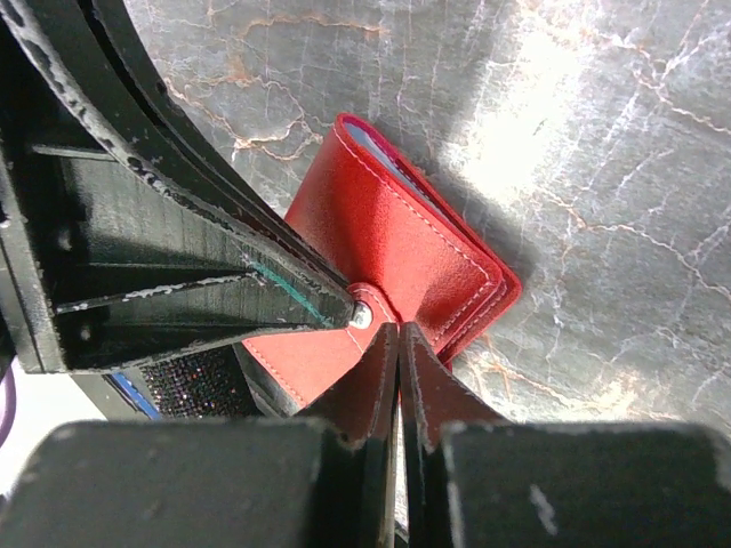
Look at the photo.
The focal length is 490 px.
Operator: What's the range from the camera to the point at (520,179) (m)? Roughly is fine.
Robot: 0.14 metres
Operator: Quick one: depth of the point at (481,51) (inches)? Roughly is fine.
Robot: 5 inches
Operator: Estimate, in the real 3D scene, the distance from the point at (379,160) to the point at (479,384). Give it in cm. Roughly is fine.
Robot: 8 centimetres
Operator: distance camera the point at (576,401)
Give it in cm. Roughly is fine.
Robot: 15 centimetres
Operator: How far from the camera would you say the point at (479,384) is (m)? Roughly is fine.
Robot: 0.17 metres
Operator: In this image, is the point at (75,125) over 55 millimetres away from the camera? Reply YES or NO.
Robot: YES
